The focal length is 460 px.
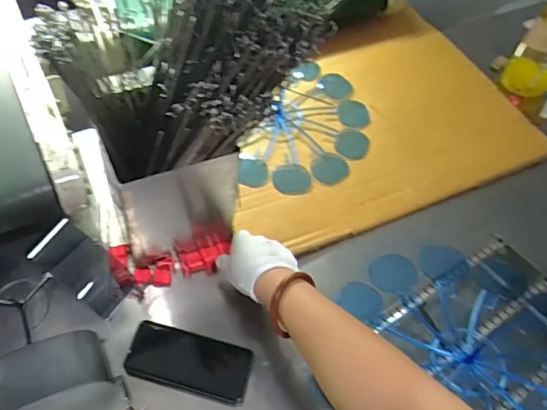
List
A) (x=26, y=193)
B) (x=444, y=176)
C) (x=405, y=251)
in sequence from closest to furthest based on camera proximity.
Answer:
1. (x=26, y=193)
2. (x=405, y=251)
3. (x=444, y=176)

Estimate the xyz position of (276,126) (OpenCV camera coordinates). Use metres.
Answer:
(-0.002, -0.134, 0.850)

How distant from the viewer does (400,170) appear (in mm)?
814

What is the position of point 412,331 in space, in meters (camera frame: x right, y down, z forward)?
(0.187, 0.178, 0.660)

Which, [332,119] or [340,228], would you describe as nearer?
[340,228]

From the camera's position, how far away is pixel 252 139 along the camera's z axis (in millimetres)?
823

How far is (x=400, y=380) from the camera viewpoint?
1.297ft

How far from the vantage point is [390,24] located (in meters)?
1.016

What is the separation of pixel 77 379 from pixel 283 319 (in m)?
0.330

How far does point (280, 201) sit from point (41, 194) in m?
0.361

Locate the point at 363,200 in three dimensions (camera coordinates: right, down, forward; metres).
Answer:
(0.136, -0.002, 0.778)

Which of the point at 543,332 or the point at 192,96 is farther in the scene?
the point at 543,332

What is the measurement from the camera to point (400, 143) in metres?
0.861

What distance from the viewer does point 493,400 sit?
551 mm

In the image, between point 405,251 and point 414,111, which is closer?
point 405,251

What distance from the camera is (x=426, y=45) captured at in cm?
96.5

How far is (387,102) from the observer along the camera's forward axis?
0.939 metres

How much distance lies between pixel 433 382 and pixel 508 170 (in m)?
0.565

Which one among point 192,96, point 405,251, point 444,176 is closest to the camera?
point 192,96

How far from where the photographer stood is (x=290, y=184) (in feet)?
2.557

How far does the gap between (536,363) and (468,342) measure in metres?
0.074

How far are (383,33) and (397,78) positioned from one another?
122 mm

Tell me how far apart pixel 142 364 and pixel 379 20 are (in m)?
0.819
